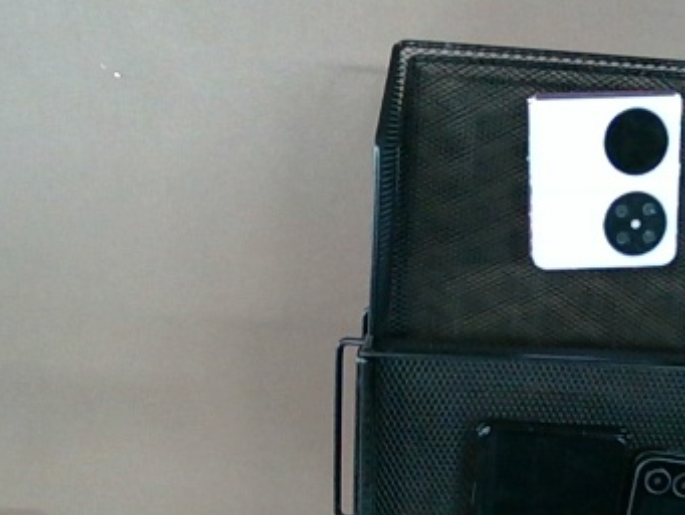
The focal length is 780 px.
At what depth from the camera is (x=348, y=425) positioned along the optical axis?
1.203 feet

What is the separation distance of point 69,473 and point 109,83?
24.8 cm

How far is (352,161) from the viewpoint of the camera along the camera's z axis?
474 mm

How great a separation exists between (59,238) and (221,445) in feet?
0.527

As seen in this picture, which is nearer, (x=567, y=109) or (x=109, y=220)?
(x=567, y=109)

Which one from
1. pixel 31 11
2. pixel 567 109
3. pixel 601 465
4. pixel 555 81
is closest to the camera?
pixel 601 465

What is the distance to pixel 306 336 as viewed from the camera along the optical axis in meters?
0.492

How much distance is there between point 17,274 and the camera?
0.513m

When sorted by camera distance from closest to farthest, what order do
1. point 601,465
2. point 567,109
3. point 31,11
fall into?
1. point 601,465
2. point 567,109
3. point 31,11

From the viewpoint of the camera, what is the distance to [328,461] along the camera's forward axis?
50.2cm

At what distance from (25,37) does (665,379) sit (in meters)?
0.403

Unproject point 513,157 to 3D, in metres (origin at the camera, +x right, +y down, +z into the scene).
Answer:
(0.101, -0.059, 0.459)

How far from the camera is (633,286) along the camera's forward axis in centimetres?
45.8

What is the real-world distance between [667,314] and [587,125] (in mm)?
156

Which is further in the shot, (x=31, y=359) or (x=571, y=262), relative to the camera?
(x=31, y=359)

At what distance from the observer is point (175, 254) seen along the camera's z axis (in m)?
0.497

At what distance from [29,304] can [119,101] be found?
13.8 cm

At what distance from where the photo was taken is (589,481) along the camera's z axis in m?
0.339

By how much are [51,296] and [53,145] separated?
3.59 inches

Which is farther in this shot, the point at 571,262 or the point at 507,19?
the point at 507,19

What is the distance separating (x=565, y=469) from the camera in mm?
340

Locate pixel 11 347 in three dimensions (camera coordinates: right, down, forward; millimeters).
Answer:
(-205, 58, 520)

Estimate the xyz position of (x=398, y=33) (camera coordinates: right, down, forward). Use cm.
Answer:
(3.4, -12.7, 46.0)
